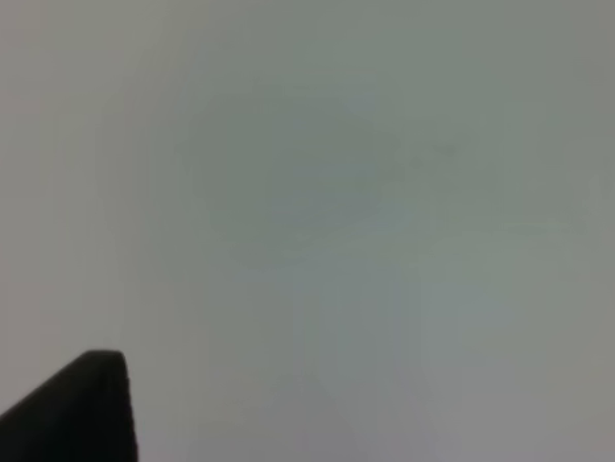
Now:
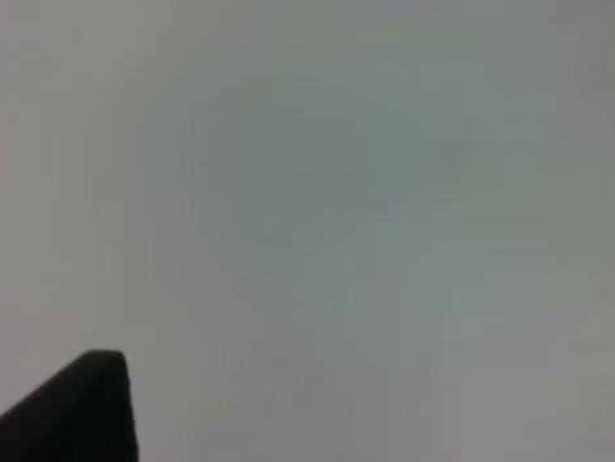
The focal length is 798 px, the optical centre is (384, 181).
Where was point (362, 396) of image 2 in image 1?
[360, 393]
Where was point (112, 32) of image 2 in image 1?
[115, 33]
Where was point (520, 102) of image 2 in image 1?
[519, 102]
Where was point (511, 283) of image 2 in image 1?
[509, 281]
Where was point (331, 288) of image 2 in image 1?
[331, 286]
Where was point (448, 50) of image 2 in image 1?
[447, 51]
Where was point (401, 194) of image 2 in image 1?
[400, 194]
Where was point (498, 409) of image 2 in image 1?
[495, 407]
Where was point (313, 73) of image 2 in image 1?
[313, 73]
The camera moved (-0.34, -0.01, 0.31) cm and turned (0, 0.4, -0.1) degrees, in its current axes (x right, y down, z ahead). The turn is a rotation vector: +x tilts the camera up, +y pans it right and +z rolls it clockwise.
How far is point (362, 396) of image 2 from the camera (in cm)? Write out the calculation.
In image 1: (360, 393)
Lens distortion: small
With the camera's turn undone = (360, 393) rotated by (0, -0.4, 0.1) degrees = (354, 393)
Disparity in x = 354 - 362 = -8 px, too small to triangulate
Depth ≈ 33.1 cm
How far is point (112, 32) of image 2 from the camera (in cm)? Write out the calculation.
In image 1: (115, 33)
Lens distortion: small
With the camera's turn undone = (115, 33) rotated by (0, -0.4, 0.1) degrees = (109, 32)
Disparity in x = 109 - 112 = -3 px, too small to triangulate
Depth ≈ 47.9 cm
